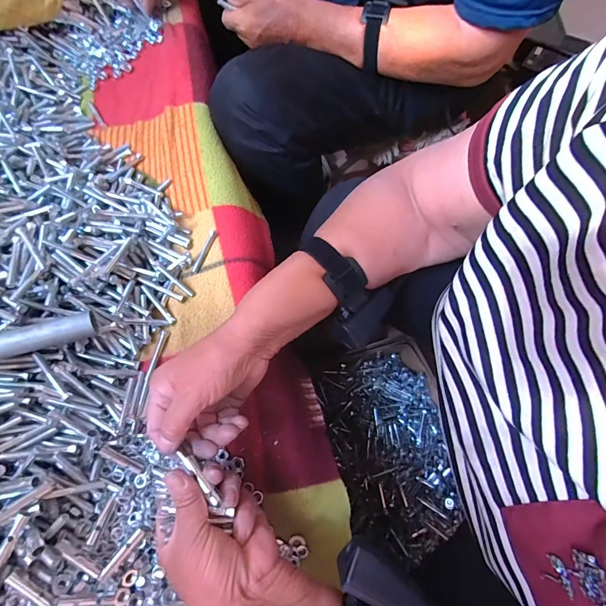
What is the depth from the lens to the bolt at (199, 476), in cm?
27.5
